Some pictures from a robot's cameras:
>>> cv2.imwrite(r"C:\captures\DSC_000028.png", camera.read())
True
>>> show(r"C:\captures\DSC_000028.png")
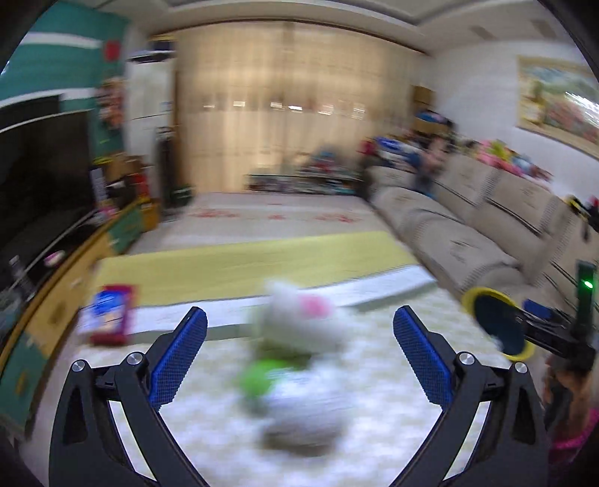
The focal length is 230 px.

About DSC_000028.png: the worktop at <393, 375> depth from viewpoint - 22 centimetres
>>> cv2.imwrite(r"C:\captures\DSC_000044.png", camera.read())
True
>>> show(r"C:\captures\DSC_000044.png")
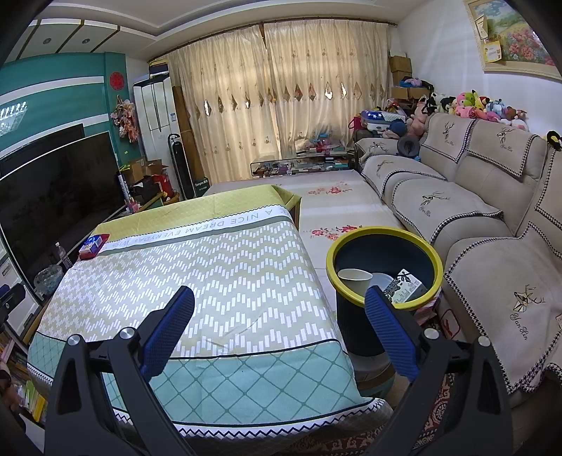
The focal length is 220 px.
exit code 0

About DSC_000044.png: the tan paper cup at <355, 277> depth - 41 centimetres
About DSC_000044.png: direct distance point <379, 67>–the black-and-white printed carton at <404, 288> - 300 centimetres
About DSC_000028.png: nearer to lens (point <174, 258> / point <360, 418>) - Point <360, 418>
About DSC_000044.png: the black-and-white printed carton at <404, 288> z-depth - 35 centimetres
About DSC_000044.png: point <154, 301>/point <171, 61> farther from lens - Point <171, 61>
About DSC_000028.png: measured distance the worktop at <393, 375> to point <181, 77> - 311 centimetres
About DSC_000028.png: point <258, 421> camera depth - 17 centimetres
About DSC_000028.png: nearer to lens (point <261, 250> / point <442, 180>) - Point <261, 250>
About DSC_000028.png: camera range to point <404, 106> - 233 centimetres
